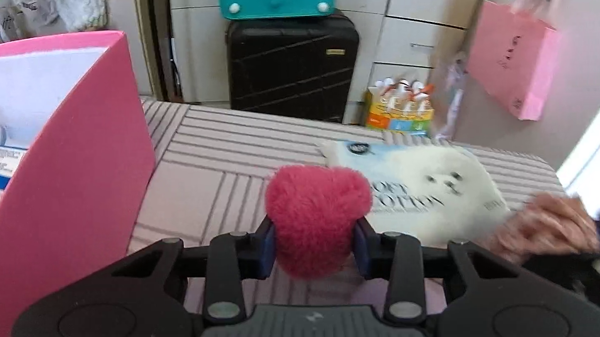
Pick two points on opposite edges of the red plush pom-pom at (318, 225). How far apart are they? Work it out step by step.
Real size ≈ 5.5 cm
Endpoints: (318, 166), (318, 277)
Size in the image = 277 − 166 = 111 px
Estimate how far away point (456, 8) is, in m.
0.93
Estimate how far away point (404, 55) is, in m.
1.06
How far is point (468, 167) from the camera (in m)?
0.23
